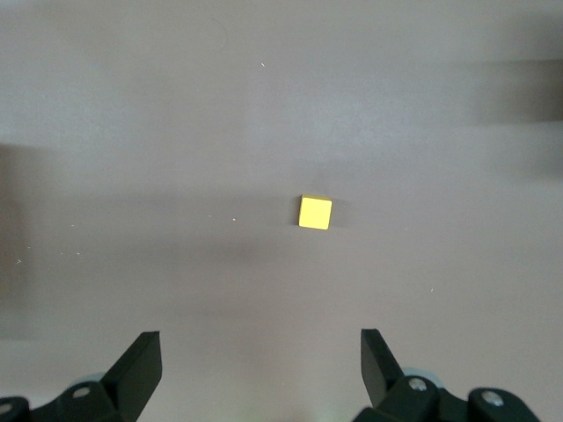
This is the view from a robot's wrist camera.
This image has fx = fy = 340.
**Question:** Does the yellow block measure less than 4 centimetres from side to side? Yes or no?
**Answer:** No.

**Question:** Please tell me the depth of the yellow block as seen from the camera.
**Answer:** About 57.3 centimetres.

